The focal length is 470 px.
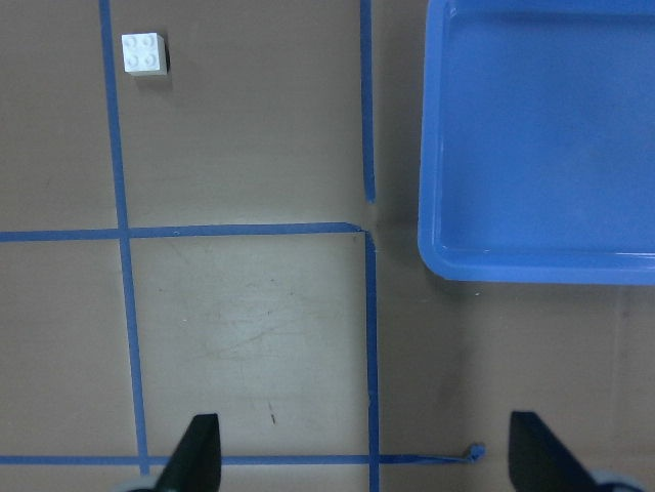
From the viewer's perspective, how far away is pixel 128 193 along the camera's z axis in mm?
458

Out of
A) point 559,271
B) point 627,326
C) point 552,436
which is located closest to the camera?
point 552,436

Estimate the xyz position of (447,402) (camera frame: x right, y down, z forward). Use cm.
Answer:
(11.8, 15.5, 47.6)

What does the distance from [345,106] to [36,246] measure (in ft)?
1.091

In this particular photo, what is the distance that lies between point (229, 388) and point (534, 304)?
313mm

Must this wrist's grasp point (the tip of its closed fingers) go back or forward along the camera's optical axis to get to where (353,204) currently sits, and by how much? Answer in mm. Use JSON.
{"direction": "forward", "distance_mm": 292}

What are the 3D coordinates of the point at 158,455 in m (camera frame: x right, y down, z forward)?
(-0.180, 0.216, 0.495)

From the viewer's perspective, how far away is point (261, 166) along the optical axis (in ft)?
1.477

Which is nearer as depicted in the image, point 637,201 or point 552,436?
point 552,436

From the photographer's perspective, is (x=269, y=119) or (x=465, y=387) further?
(x=465, y=387)

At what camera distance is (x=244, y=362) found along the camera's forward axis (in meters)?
0.478

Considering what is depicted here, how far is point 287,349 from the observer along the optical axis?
1.556 feet

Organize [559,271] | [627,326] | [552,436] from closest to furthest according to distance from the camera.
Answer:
[552,436]
[559,271]
[627,326]

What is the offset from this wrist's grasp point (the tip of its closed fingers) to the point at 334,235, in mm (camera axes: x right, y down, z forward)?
(-9, -70, 297)

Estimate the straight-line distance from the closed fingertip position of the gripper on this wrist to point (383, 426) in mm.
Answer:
348

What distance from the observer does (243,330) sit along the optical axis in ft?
1.552

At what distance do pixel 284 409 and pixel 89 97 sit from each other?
0.357m

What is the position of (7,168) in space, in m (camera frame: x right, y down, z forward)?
(-0.313, -0.077, 0.459)

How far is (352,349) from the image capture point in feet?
1.548

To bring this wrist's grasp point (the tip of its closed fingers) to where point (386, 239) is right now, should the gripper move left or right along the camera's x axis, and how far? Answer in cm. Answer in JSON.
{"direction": "right", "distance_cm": 4.2}

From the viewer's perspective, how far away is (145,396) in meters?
0.486

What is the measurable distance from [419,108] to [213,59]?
19.5 centimetres

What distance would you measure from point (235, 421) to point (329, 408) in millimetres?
97

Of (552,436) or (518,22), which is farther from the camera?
(518,22)

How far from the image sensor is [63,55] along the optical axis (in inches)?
17.43

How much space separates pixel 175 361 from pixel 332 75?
31.8 centimetres

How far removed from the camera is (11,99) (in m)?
0.450
